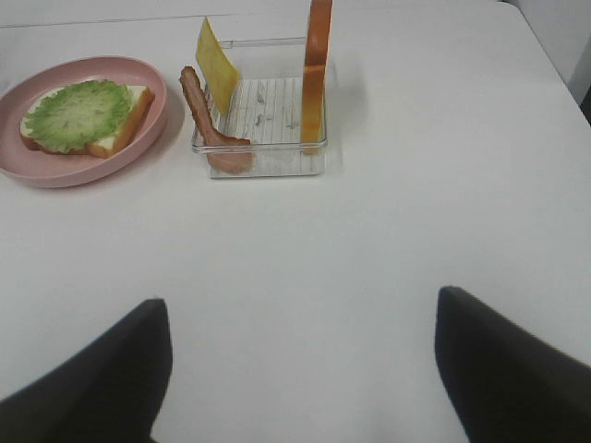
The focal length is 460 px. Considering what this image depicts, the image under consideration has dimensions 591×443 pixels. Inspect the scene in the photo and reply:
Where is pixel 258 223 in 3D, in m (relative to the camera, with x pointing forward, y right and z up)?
(0.441, -0.036, -0.018)

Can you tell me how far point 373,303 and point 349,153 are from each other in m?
0.18

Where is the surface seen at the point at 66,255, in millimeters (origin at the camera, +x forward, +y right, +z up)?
(432, -212, -47)

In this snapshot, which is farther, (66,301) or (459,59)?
(459,59)

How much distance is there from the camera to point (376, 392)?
1.095 ft

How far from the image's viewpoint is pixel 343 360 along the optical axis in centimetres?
35.1

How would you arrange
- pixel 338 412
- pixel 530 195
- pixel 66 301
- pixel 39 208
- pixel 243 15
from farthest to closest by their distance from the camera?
pixel 243 15, pixel 39 208, pixel 530 195, pixel 66 301, pixel 338 412

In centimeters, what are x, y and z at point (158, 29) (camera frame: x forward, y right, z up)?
(67.9, -20.0, 25.7)

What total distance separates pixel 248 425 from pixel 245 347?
0.185 ft

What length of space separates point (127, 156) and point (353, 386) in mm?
319

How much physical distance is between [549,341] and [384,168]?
8.37 inches

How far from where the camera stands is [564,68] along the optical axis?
544 mm

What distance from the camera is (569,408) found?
6.7cm

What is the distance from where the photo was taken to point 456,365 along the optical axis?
108mm

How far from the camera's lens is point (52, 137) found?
0.50 metres

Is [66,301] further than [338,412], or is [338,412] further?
[66,301]

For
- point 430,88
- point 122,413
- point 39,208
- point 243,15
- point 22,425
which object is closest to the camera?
point 22,425

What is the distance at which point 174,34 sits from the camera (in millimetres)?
668

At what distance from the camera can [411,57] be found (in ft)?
1.96

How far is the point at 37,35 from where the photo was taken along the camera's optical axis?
68.7 cm

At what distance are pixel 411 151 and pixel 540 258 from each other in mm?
162

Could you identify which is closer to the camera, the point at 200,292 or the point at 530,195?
the point at 200,292

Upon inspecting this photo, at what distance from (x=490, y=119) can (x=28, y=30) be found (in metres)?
0.66
